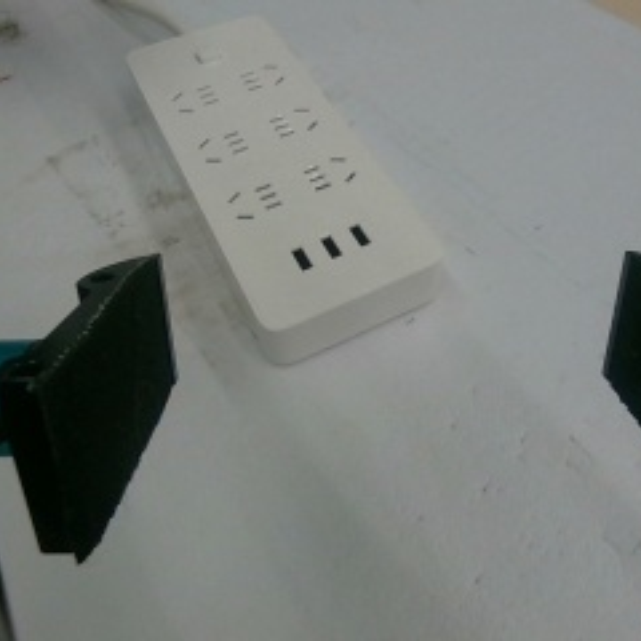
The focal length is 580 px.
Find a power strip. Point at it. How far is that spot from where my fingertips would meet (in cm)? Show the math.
Where the fingertips would meet: at (389, 353), depth: about 11.2 cm
Power strip: at (327, 244), depth: about 25.2 cm
Forward = object depth - fingertip depth = 25.2 - 11.2 = 14.0 cm
Right of the fingertips: about -1.6 cm
Down from the fingertips: about -3.9 cm
Distance = sqrt(forward^2 + right^2 + down^2) = sqrt(14.0^2 + (-1.6)^2 + (-3.9)^2) = 14.6 cm
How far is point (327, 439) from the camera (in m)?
0.235
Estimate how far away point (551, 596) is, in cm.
20.2
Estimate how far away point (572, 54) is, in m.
0.374
